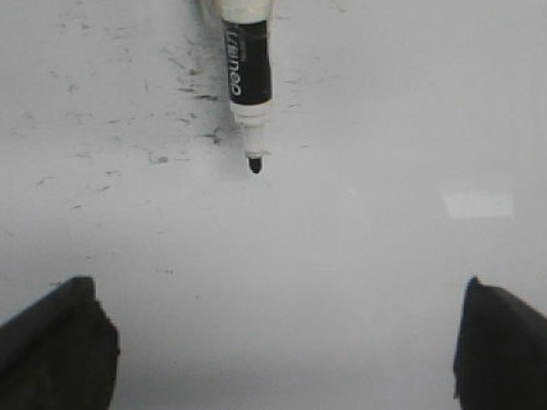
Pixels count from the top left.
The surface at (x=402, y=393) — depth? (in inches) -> 12.9
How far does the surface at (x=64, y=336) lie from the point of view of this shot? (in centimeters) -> 10.1
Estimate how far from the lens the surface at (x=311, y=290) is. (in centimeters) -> 28.9
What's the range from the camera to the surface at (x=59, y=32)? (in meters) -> 0.217
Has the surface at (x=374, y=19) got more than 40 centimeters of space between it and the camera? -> nope
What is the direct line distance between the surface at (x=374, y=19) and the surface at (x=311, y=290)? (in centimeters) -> 12.7
